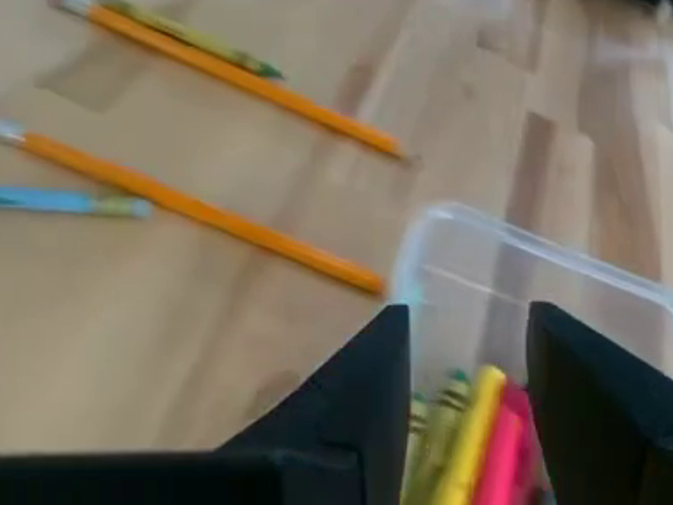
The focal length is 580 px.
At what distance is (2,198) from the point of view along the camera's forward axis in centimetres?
21.8

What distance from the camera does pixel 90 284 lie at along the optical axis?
21.1 cm

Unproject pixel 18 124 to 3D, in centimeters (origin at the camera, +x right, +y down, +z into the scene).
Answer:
(-12.2, -5.0, 24.1)

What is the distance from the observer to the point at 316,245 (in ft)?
0.79

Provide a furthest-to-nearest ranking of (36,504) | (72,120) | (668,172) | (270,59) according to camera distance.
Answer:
(668,172), (270,59), (72,120), (36,504)

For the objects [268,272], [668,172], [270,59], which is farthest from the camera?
[668,172]

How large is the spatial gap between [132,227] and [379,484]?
18.0cm

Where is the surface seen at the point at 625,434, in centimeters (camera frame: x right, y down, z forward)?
(3.1, 2.0, 6.0)

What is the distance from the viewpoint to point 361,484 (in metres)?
0.06

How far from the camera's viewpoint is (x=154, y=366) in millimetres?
199

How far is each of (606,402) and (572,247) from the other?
0.22 meters

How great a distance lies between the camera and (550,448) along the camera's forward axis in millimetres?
86

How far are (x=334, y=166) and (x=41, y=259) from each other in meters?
0.12

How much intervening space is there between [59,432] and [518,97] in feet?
0.92

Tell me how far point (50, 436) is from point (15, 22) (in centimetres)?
19.0

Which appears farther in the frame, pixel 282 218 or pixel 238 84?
pixel 238 84

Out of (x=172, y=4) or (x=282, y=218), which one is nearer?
(x=282, y=218)

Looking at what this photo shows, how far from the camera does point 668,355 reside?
0.25 metres

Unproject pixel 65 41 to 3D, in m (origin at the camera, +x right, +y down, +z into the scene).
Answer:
(-0.120, -0.095, 0.273)

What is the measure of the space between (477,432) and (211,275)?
0.11m

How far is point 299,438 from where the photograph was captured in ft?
0.20

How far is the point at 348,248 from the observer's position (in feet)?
0.80
